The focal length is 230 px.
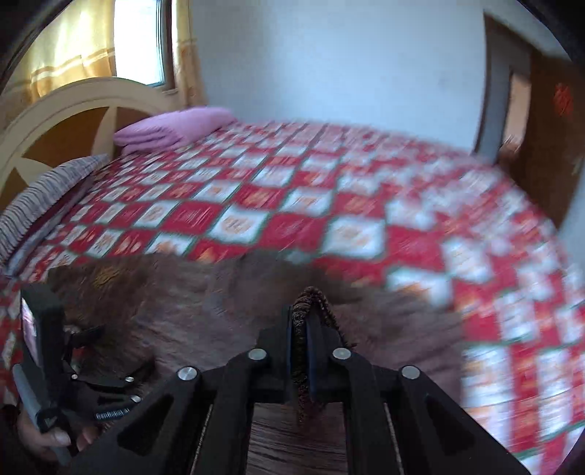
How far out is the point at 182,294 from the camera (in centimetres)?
25.2

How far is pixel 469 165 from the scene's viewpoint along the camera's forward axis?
59.9 centimetres

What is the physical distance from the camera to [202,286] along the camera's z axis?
0.864ft

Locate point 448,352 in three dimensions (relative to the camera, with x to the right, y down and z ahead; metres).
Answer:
(0.154, 0.101, 0.170)

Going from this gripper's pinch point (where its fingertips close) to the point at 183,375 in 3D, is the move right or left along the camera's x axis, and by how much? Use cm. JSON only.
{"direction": "left", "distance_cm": 3.9}

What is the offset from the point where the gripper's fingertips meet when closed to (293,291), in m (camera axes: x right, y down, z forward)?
(-0.003, 0.009, 0.124)

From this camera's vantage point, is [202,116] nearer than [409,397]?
No

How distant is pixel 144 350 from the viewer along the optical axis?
0.191 meters

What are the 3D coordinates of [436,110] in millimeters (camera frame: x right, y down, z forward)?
(1220, -1220, 1363)

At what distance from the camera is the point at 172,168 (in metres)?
0.594

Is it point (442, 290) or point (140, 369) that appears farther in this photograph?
point (442, 290)

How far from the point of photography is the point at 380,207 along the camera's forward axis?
374 millimetres

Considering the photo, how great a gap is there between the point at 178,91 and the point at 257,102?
75.7cm

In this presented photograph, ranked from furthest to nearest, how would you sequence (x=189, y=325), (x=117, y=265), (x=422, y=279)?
(x=117, y=265), (x=422, y=279), (x=189, y=325)

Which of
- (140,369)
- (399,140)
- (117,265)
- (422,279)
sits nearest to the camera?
(140,369)

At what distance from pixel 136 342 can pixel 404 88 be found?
2145 millimetres

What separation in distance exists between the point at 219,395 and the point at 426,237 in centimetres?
35.0

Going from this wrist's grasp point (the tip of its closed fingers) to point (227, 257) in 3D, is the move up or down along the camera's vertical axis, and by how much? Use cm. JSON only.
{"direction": "up", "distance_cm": 2.8}

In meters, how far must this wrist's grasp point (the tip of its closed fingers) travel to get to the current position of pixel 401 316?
0.136

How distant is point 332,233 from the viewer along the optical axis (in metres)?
0.330

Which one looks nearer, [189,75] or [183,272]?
[183,272]

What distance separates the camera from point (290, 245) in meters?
0.318

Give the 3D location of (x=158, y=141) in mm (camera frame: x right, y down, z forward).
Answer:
(-599, -481, 767)

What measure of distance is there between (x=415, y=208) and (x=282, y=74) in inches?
71.40

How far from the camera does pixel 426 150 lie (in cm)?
69.4

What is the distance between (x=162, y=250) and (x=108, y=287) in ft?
0.365

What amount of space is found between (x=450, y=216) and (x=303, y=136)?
59.8 centimetres
